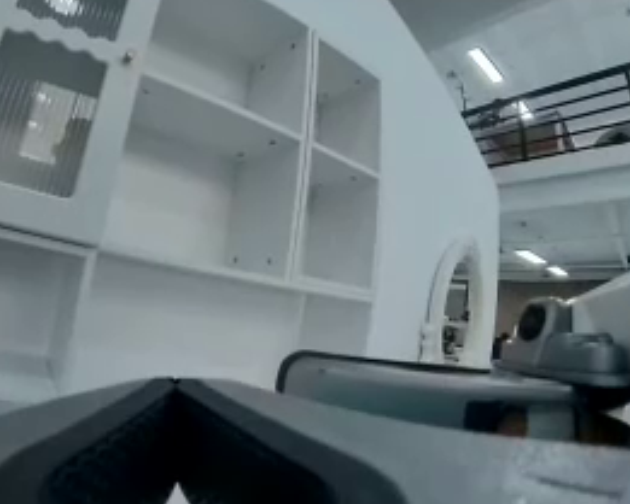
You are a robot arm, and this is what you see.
Prompt: Of the surface at <8, 273> and the surface at <334, 92>, which is a longer way from the camera?
(1) the surface at <8, 273>
(2) the surface at <334, 92>
Response: 2

Prompt: Of the surface at <121, 239> and the surface at <42, 295>, which is a longer way from the camera?
(1) the surface at <42, 295>
(2) the surface at <121, 239>
Response: 2

Prompt: Of the surface at <290, 321> and the surface at <264, 124>, which is a longer way from the camera?
(1) the surface at <264, 124>
(2) the surface at <290, 321>
Response: 2

Prompt: Range to the surface at <22, 329>?
(1) 31.1 centimeters
(2) 56.3 centimeters
Response: 2

Prompt: Estimate how far the surface at <264, 124> lies from the surface at <42, 295> in the physical scene.
(1) 396.8 centimeters
(2) 58.1 centimeters
(3) 209.1 centimeters
(4) 110.2 centimeters
Response: 2

